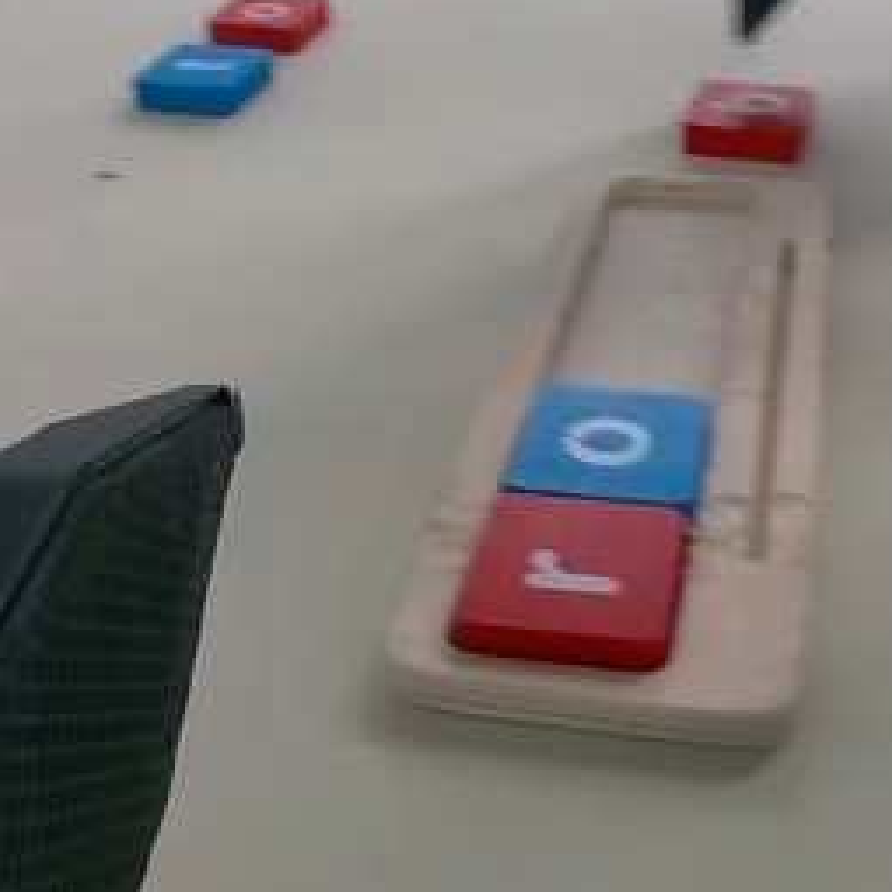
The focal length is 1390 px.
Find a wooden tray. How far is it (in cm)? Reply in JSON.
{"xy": [662, 288], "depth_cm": 30.3}
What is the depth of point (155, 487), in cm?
8.5
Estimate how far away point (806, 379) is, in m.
0.271
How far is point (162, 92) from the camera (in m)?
0.397
